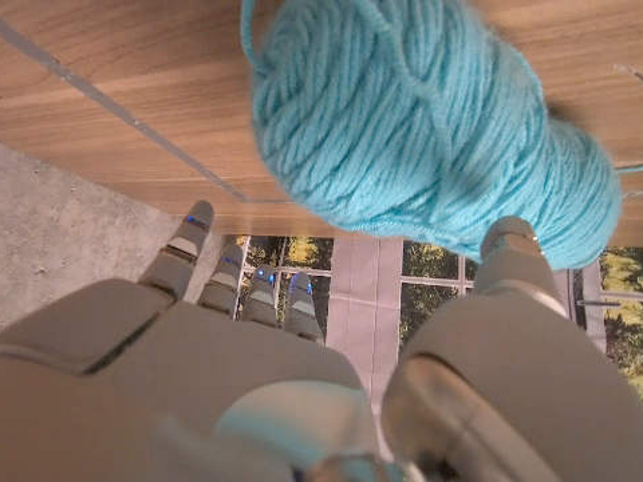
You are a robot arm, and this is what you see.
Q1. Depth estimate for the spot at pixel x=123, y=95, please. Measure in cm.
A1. About 23.8 centimeters.

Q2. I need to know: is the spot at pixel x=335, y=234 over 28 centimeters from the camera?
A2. yep

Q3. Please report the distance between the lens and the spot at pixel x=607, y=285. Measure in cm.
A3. 55.6 centimeters or so.

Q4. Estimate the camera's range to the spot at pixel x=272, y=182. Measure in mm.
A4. Its depth is about 394 millimeters.

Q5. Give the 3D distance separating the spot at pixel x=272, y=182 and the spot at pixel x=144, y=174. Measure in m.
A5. Somewhere around 0.182 meters.

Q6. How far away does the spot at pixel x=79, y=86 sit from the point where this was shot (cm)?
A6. Its depth is about 22.9 centimeters.

